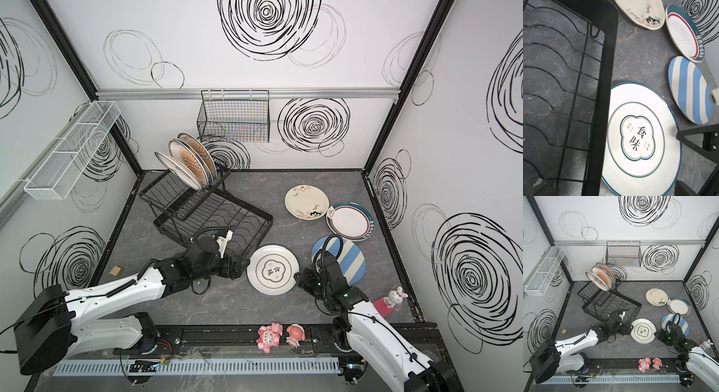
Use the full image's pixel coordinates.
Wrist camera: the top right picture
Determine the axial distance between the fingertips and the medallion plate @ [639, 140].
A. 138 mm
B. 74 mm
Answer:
A. 138 mm
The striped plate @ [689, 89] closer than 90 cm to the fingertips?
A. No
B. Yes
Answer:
B. Yes
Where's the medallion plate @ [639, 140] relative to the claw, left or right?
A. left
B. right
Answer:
B. right
